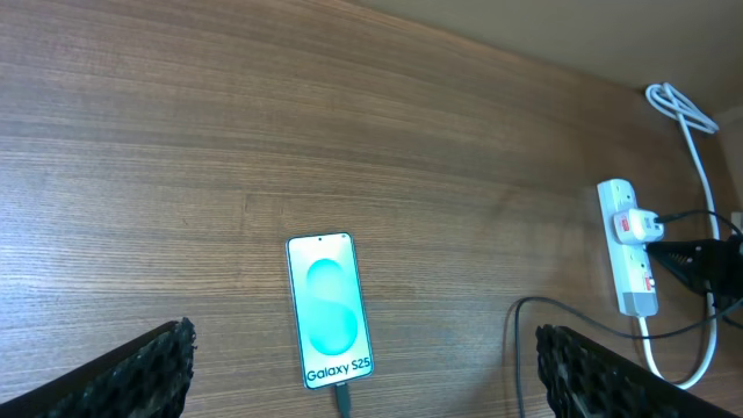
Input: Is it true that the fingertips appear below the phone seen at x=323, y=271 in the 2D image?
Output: yes
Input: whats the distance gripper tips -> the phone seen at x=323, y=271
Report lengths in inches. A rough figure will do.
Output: 11 inches
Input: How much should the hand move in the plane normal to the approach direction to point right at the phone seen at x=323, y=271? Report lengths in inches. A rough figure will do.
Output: left 2 inches, then down 6 inches
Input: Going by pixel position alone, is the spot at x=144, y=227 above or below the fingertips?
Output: above
